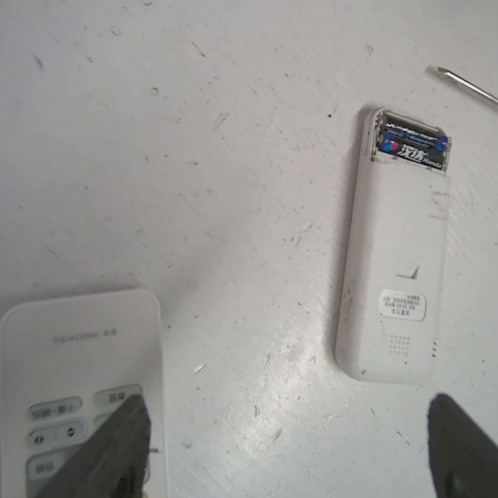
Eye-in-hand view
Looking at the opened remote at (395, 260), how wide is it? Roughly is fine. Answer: roughly 5 cm
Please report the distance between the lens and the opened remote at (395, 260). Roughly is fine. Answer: roughly 19 cm
